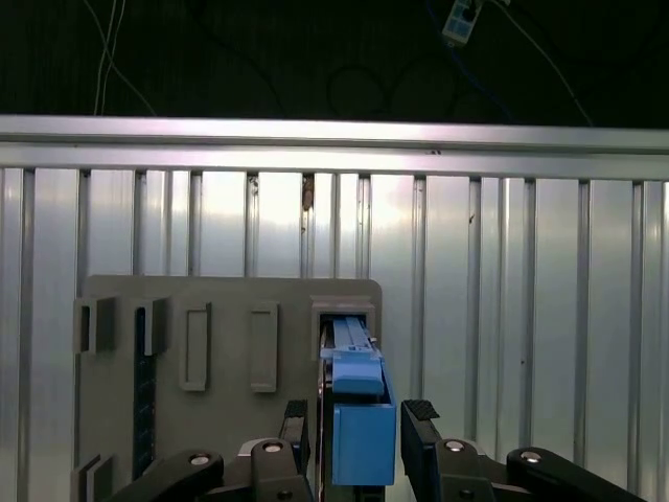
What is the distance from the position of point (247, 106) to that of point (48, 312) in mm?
955

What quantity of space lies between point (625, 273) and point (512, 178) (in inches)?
4.25

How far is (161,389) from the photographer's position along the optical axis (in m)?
0.284

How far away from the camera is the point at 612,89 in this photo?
1142 millimetres

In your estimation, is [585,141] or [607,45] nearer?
[585,141]

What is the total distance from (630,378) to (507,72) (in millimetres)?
1060

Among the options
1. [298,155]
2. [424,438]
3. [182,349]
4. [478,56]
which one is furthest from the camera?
[478,56]

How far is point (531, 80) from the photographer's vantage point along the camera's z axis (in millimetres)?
1137

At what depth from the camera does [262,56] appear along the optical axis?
1.132 metres

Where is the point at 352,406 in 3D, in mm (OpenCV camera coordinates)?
(7, 50, 139)

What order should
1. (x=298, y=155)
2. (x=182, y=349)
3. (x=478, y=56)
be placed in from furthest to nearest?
(x=478, y=56), (x=298, y=155), (x=182, y=349)

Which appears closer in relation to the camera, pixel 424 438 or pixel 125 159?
pixel 424 438

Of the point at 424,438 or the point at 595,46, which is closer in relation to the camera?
the point at 424,438

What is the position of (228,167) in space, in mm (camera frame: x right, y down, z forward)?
(-74, -63, 296)

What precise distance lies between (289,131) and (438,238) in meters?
0.131

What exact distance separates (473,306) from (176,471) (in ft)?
0.779

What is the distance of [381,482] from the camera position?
0.445 feet

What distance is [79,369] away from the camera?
0.960 feet

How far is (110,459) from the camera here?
0.280 meters

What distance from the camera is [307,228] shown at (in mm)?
298

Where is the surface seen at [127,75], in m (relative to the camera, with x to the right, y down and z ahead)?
(-0.567, -0.497, 1.136)

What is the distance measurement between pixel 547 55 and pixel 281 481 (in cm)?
134.4

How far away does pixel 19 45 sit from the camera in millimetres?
1136
